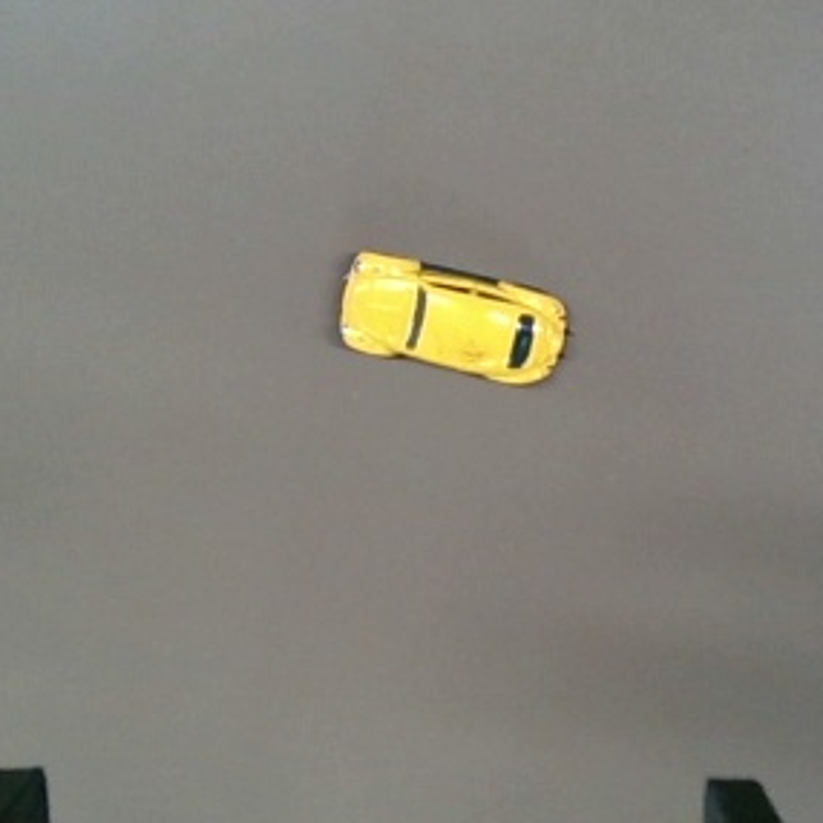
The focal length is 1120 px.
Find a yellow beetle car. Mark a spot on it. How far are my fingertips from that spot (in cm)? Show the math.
Where the fingertips would meet: at (385, 801), depth ≈ 16.4 cm
Yellow beetle car: at (453, 315), depth ≈ 50.7 cm
Ahead = object depth - fingertip depth = 50.7 - 16.4 = 34.3 cm
Right of the fingertips ≈ 0.8 cm
Down from the fingertips ≈ -9.6 cm
Straight-line distance = √(ahead² + right² + down²) = √(34.3² + 0.8² + (-9.6)²) = 35.6 cm
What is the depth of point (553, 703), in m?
0.581
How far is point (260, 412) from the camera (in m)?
0.553
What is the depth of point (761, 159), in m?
0.520
